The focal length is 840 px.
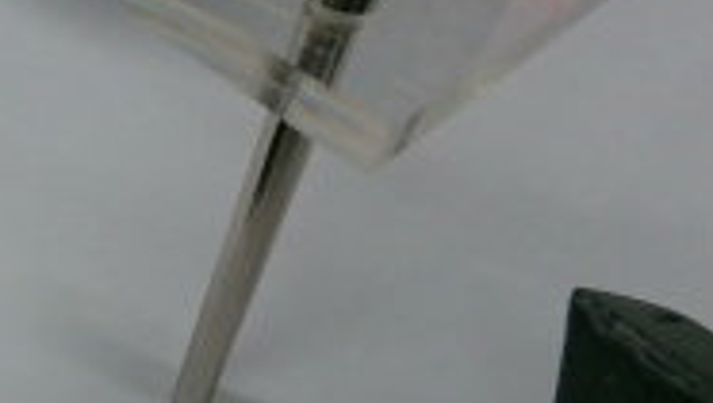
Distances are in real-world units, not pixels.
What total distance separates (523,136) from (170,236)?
73mm

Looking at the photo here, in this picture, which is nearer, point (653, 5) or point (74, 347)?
point (74, 347)

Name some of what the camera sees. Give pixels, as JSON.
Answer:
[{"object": "slanted pin", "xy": [251, 236]}]

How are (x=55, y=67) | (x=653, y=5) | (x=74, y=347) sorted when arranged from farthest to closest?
1. (x=653, y=5)
2. (x=55, y=67)
3. (x=74, y=347)

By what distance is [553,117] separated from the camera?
0.587 feet

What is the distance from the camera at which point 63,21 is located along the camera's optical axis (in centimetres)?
16.6

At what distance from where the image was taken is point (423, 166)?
16.3 centimetres

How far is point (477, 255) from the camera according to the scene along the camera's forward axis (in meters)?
0.154

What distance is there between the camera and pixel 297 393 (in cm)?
13.2

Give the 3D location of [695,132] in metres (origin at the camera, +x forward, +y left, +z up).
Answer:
(0.184, -0.066, 0.013)

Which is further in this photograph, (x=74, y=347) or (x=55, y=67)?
(x=55, y=67)

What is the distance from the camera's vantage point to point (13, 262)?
13.3cm

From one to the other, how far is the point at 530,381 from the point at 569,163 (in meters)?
0.049

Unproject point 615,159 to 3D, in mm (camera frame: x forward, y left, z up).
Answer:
(175, -49, 8)

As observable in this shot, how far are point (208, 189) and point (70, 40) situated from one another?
0.148 ft

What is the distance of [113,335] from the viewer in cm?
13.0

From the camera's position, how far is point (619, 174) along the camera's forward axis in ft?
0.567

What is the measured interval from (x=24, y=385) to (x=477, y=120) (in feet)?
0.330
